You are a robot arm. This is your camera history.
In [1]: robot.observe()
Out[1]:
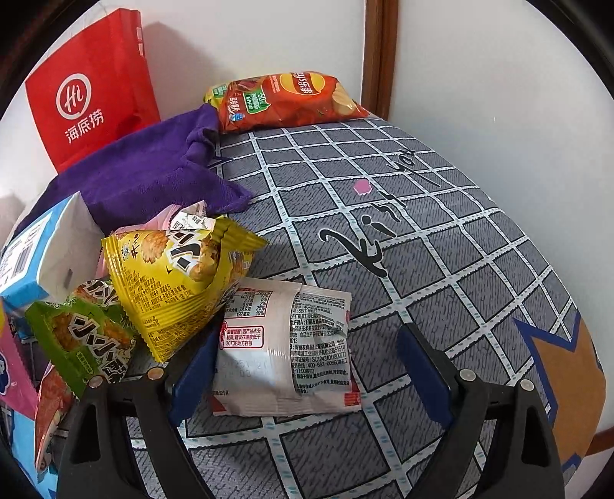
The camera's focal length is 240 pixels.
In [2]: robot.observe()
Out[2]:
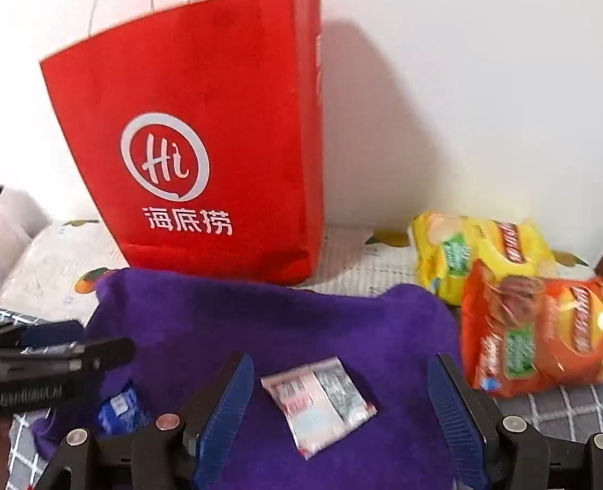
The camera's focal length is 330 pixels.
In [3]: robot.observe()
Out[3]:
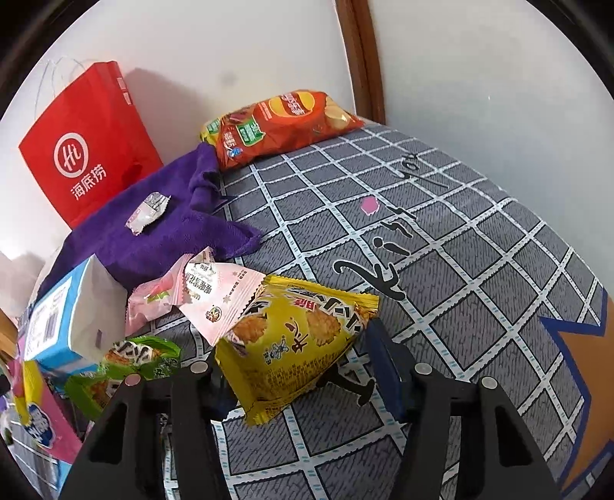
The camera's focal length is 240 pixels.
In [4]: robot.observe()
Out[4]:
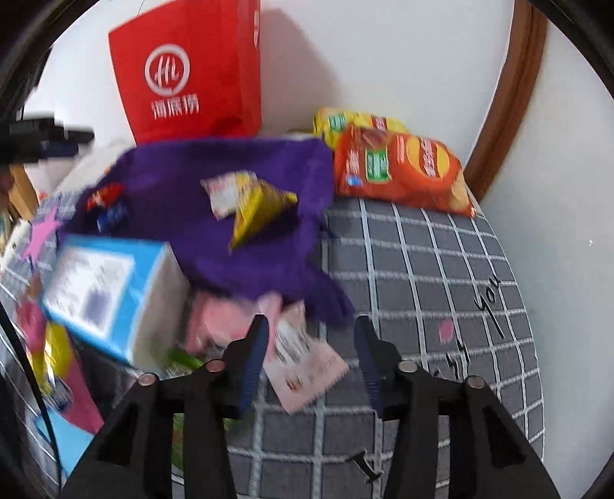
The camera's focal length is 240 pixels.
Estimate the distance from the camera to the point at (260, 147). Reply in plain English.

28.5cm from the camera.

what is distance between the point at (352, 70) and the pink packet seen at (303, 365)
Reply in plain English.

About 43.8cm.

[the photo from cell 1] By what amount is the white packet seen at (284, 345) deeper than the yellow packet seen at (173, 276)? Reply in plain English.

The white packet seen at (284, 345) is farther by 2.1cm.

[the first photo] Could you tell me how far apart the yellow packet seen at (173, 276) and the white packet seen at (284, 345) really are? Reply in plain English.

About 5.0cm.

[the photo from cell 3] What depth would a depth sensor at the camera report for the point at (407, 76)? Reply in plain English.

32.5cm or so.

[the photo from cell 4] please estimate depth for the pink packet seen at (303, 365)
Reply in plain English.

Roughly 15.3cm.

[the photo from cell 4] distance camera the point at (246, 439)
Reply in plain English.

That's 12.5cm.

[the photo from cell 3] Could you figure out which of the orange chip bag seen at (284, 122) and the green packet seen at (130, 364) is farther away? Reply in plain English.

The orange chip bag sits farther back.

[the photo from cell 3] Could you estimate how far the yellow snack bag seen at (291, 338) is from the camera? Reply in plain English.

8.2cm.

